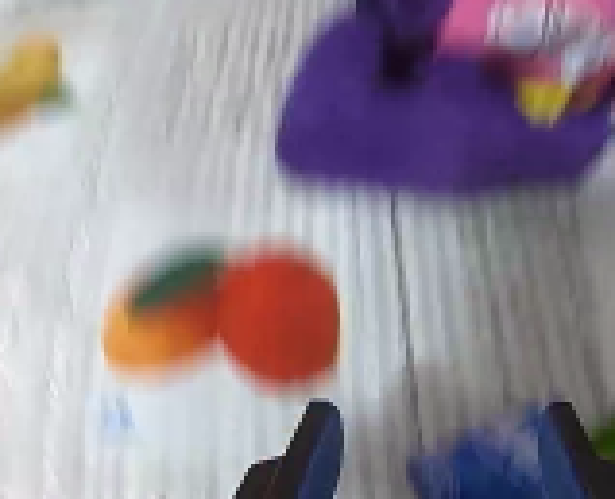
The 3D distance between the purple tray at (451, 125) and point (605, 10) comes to 82 millimetres.
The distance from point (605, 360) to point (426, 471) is 73 millimetres.
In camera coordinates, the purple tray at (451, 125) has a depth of 173 millimetres.
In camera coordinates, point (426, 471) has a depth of 146 millimetres.
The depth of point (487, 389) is 161 millimetres.
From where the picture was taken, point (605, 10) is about 171 millimetres away.
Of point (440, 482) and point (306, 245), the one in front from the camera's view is point (440, 482).
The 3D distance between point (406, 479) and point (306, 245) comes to 86 millimetres.
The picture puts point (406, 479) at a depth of 149 millimetres.
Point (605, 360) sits 160 millimetres from the camera.
